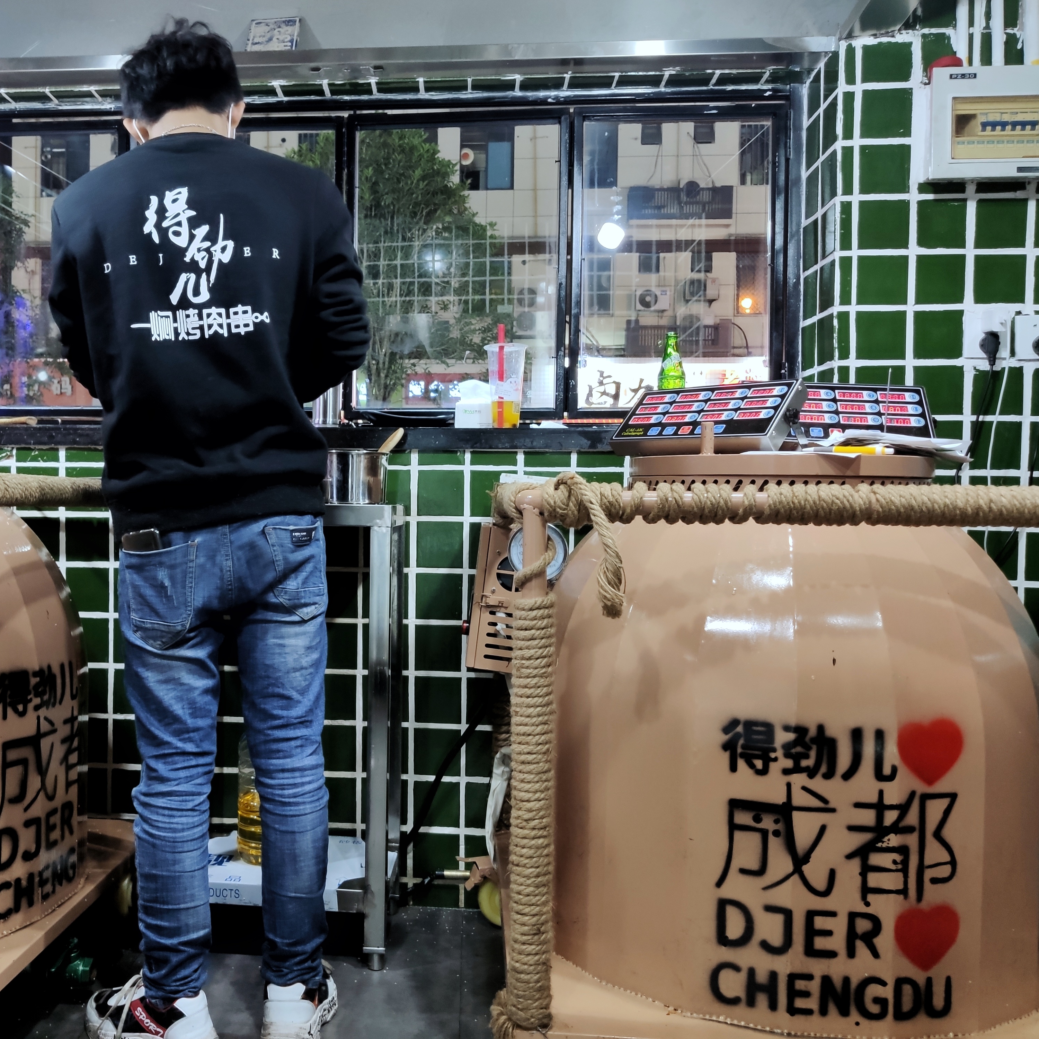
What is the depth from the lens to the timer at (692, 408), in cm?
153.0
